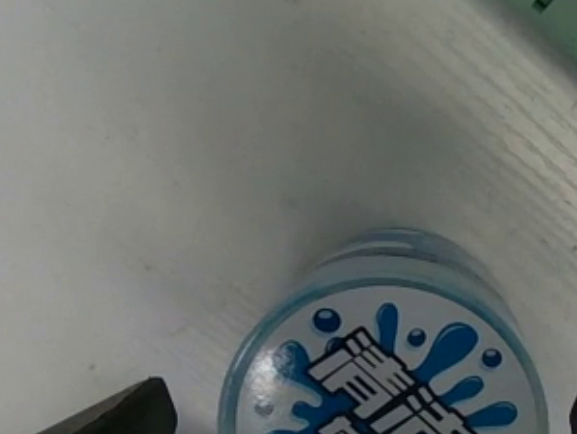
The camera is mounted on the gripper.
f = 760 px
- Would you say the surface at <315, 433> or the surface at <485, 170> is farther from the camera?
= surface at <485, 170>
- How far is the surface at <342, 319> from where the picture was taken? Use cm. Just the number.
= 13.9
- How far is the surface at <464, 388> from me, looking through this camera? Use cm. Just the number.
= 13.6
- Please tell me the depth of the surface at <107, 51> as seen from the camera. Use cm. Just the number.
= 21.6
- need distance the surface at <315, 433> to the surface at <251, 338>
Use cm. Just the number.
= 2.2
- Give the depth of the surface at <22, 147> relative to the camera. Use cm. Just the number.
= 22.3
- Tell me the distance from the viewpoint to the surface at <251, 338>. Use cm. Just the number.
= 14.6
